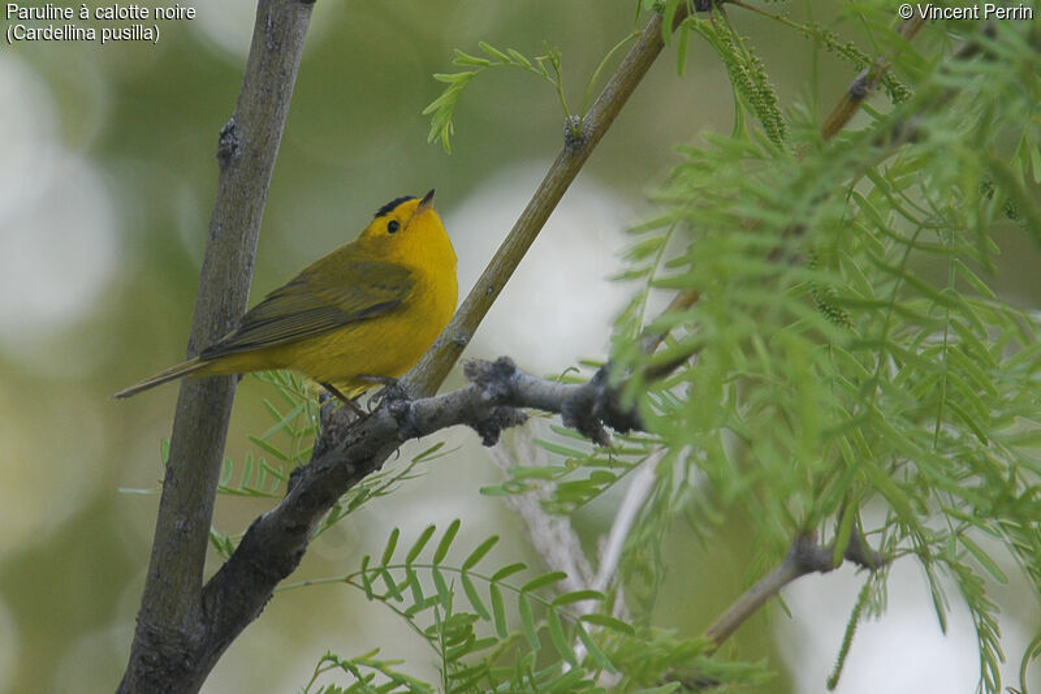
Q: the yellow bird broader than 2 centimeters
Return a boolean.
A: True
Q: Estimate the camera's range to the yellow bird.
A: 41.7 centimeters.
